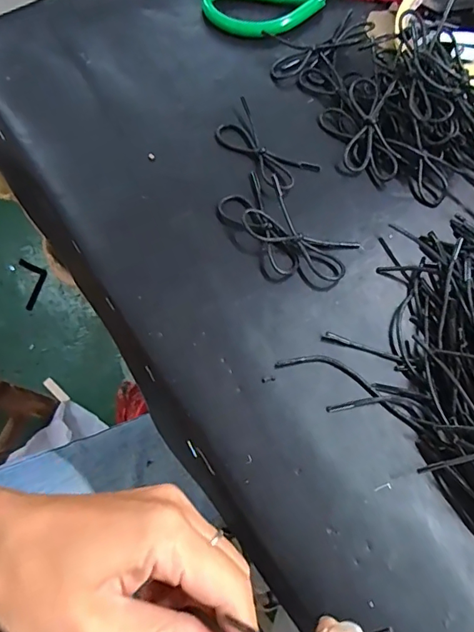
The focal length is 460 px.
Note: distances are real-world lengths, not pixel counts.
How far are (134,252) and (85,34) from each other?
18.4 centimetres

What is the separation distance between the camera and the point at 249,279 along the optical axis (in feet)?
0.980

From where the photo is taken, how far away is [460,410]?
0.853ft

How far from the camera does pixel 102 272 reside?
308mm

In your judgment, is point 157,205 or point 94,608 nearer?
point 94,608

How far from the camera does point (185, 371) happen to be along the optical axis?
0.286m

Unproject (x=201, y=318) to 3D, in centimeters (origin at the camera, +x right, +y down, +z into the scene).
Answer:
(-2.2, 0.1, 29.2)

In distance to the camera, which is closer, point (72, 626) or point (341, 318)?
point (72, 626)

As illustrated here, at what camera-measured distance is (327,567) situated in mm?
251

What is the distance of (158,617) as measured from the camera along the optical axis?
186 millimetres

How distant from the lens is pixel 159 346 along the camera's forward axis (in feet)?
0.954

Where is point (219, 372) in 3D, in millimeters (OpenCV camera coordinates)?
(-10, 34, 284)

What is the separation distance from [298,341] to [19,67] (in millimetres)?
294

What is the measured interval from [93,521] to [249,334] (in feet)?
0.453

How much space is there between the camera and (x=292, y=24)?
366 millimetres

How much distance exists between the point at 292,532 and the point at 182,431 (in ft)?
0.277

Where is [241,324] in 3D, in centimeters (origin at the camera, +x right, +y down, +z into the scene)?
(0.3, 0.5, 29.1)

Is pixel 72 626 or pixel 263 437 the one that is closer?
pixel 72 626

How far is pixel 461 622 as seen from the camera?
0.241 meters

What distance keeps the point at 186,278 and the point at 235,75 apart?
17.6 centimetres

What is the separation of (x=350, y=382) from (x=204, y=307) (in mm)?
102

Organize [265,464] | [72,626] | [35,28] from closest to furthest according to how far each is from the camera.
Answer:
[72,626]
[265,464]
[35,28]

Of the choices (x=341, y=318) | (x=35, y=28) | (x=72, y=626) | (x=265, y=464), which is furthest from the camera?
(x=35, y=28)
